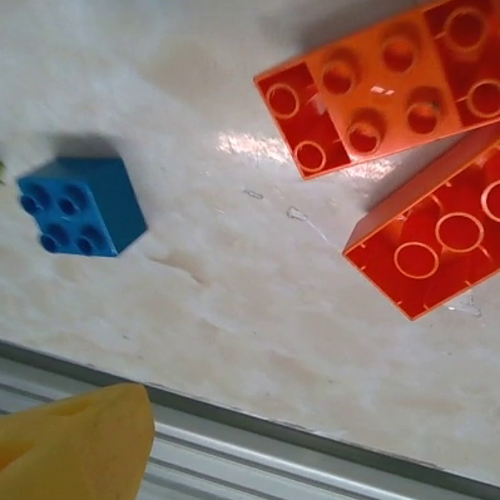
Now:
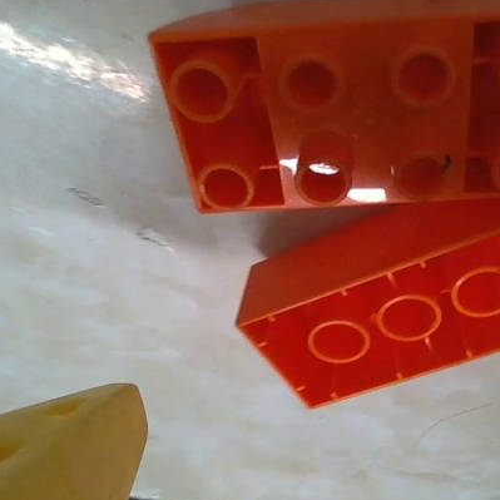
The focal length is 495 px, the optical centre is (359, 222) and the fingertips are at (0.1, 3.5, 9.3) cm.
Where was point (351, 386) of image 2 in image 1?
[436, 297]
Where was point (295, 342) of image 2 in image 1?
[386, 264]
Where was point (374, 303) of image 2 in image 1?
[431, 224]
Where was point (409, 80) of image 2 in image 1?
[392, 62]
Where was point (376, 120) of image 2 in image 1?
[383, 92]
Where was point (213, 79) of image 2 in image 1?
[287, 92]
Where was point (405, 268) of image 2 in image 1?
[436, 190]
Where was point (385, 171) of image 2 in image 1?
[400, 123]
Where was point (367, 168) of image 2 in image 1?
[389, 125]
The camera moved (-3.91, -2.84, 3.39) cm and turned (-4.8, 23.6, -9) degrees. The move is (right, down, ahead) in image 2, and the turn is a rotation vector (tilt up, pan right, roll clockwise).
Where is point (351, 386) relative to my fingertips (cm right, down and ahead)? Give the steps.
Same point in image 1: (436, 297)
Lens distortion: small
Without the rotation = (436, 297) rotated by (4.8, -23.6, 9) degrees = (220, 251)
Disparity in y = 251 - 386 = -135 px
Pixels from centre = 251 - 222 = 29 px
Depth = (focal length * move down - pixels from centre * move ahead) / disparity = (495 * (-2.84) - 29 * 3.39) / (-135) = (-1405.8 - 98.31) / (-135) = -1504.11 / (-135) = 11.1 cm
Right of the camera = (x - centre x) * depth / focal length = (351 - 359) * 11.1 / 495 = -0.2 cm
Down from the camera = (y - centre y) * depth / focal length = (386 - 222) * 11.1 / 495 = 3.7 cm
From the fingertips = (right, down, depth) - fingertips = (-0.2, 3.7, 11.1) - (0.1, 3.5, 9.3) = (-0.3, 0.2, 1.8) cm
Between the fingers? no
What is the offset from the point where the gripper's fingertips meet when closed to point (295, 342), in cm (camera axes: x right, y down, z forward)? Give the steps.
Same point in image 1: (386, 264)
Lens distortion: small
Without the rotation = (386, 264) rotated by (4.8, -23.6, 9) degrees = (171, 210)
Disparity in y = 210 - 342 = -132 px
Pixels from centre = 210 - 222 = -12 px
Depth = (focal length * move down - pixels from centre * move ahead) / disparity = (495 * (-2.84) - (-12) * 3.39) / (-132) = (-1405.8 - (-40.68)) / (-132) = -1365.12 / (-132) = 10.3 cm
Right of the camera = (x - centre x) * depth / focal length = (295 - 359) * 10.3 / 495 = -1.3 cm
Down from the camera = (y - centre y) * depth / focal length = (342 - 222) * 10.3 / 495 = 2.5 cm
From the fingertips = (right, down, depth) - fingertips = (-1.3, 2.5, 10.3) - (0.1, 3.5, 9.3) = (-1.4, -1.0, 1.0) cm
Between the fingers? maybe
